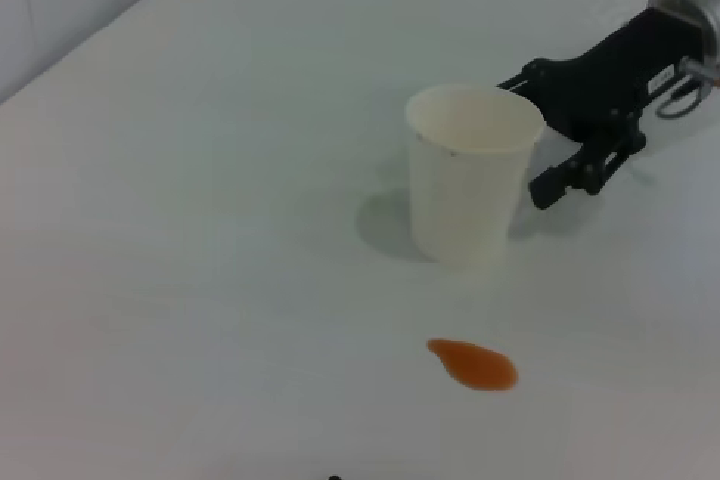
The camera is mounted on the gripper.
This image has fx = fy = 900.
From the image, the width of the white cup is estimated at 2 in.
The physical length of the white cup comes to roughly 4 in.
